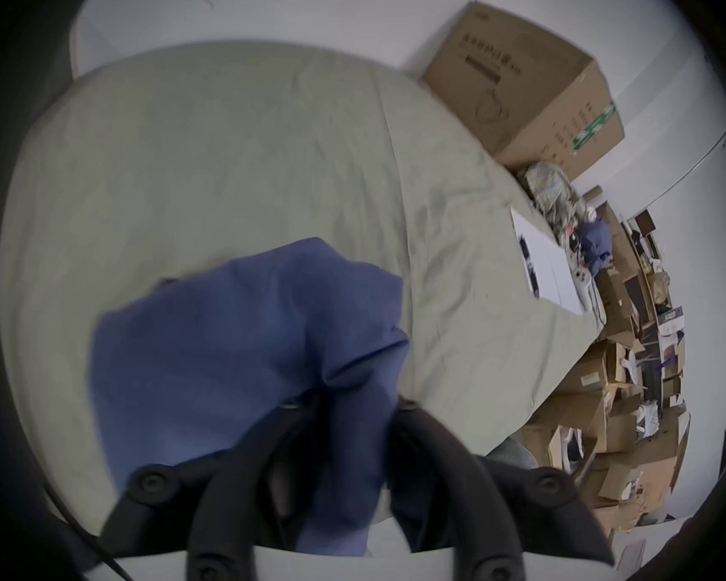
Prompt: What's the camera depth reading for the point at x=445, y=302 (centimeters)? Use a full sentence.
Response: The point at x=445, y=302 appears at a camera distance of 27.0 centimeters.

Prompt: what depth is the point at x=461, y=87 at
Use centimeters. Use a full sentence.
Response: From the look of it, the point at x=461, y=87 is 62.1 centimeters from the camera.

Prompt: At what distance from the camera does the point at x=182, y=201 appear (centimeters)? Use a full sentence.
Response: The point at x=182, y=201 lies at roughly 19.2 centimeters from the camera.

